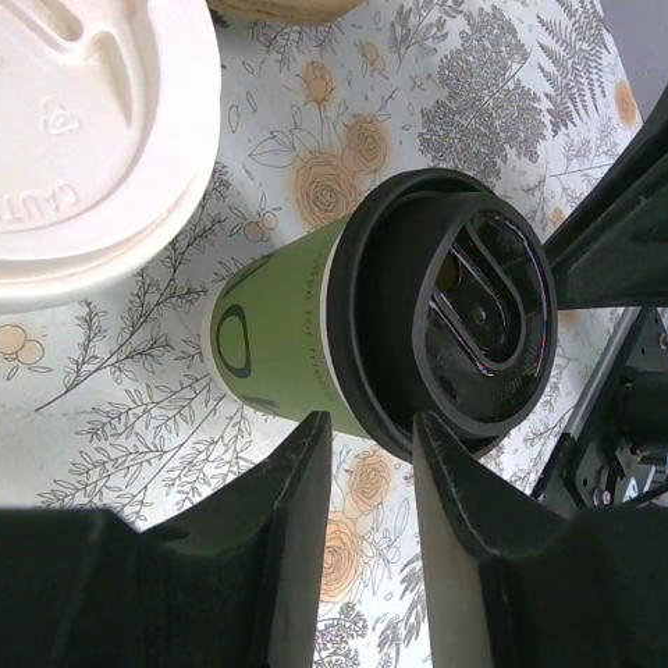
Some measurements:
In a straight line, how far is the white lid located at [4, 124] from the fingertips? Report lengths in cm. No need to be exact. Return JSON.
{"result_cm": 10}

